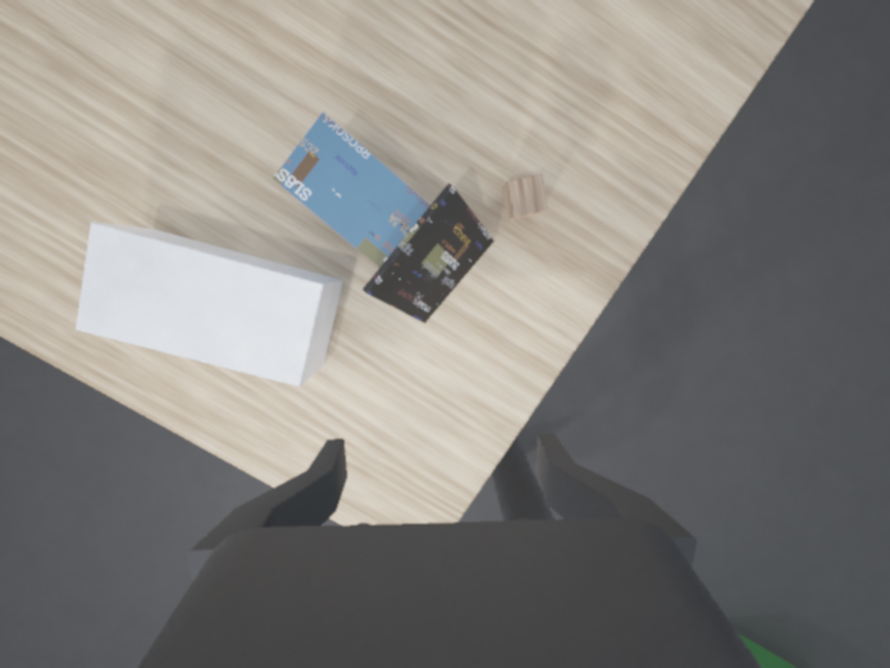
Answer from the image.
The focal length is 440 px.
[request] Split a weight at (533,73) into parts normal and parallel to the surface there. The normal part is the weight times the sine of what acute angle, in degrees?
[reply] 90
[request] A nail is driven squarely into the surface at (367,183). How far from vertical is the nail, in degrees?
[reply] 0
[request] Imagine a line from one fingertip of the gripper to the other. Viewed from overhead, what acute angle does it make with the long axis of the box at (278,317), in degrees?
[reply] 16
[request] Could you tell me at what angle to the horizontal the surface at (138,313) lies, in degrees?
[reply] 0
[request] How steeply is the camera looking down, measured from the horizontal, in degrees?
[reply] 81
